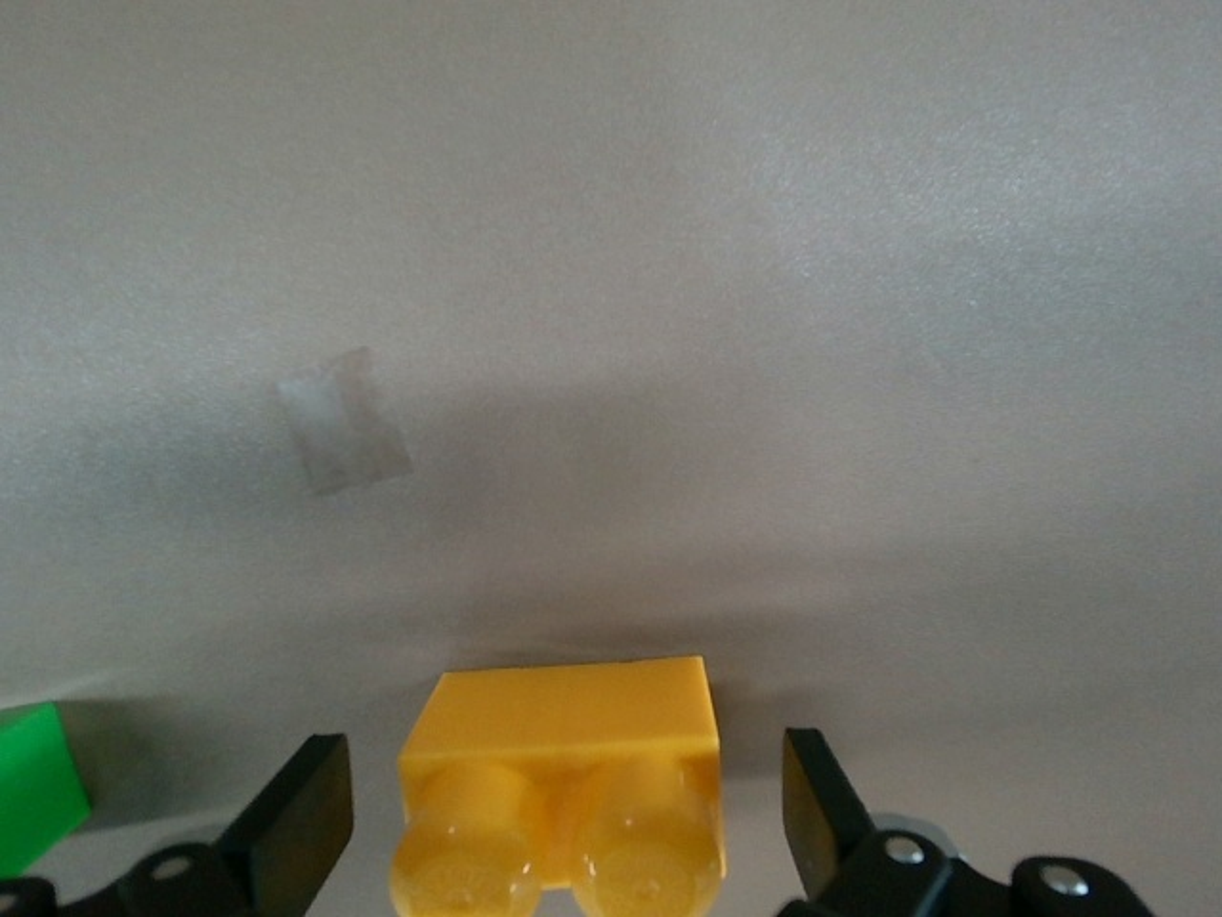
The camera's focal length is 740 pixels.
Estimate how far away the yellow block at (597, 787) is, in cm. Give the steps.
Actual span ≈ 6.2 cm
Opposite edges: (401, 787), (720, 787)
Span in pixels = 720 − 401 = 319 px
Distance = focal length × actual span ÷ span in pixels = 740 × 6.2 ÷ 319 = 14.4 cm
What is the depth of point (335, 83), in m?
0.154
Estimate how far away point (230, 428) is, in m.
0.167
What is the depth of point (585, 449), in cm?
16.8
